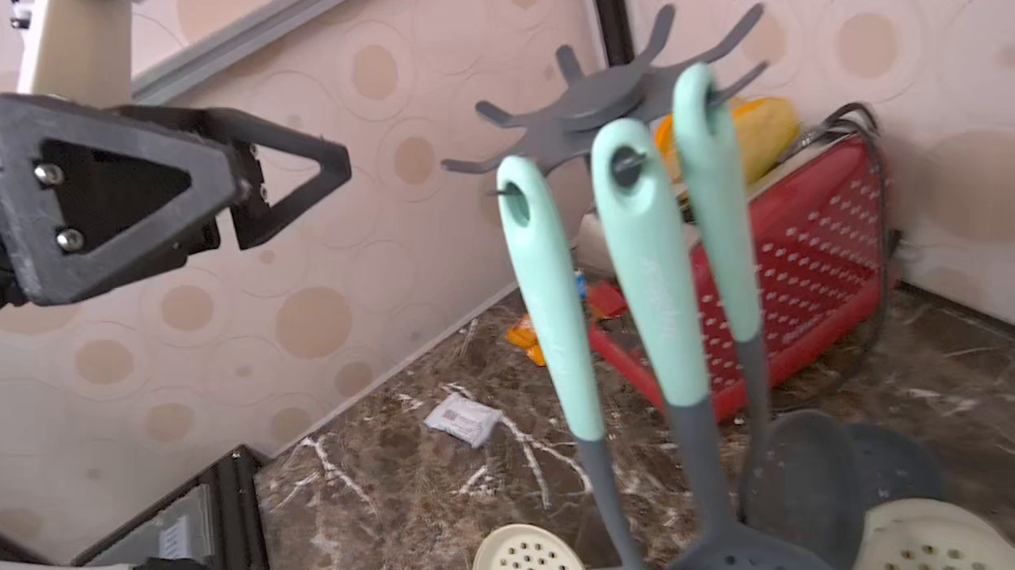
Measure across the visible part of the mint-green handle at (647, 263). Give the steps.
True span ≈ 2.0 cm
Edges: (617, 272), (686, 253)
Span in pixels = √((686 − 617)² + (272 − 253)²) = 72 px
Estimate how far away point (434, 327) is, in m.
0.848
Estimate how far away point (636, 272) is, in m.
0.165
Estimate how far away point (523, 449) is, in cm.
59.6
